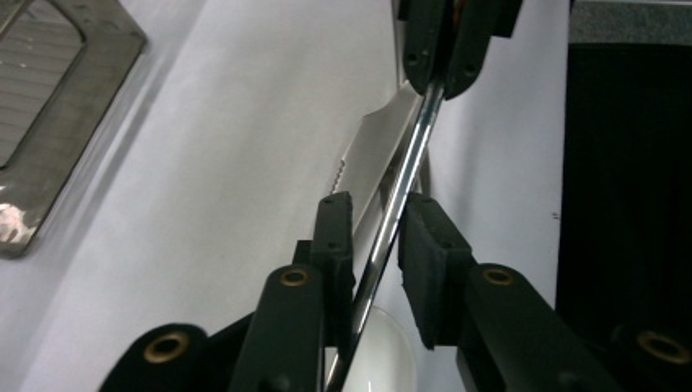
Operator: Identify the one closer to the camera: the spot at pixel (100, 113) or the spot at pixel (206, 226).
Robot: the spot at pixel (206, 226)
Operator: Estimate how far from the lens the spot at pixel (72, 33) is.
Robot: 17.6 cm
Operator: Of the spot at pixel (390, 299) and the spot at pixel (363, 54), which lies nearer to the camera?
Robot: the spot at pixel (390, 299)
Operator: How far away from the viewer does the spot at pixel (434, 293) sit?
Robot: 7.6 cm
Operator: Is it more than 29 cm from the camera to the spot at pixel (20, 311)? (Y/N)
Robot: N
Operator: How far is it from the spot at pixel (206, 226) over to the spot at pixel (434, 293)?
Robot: 13.1 cm
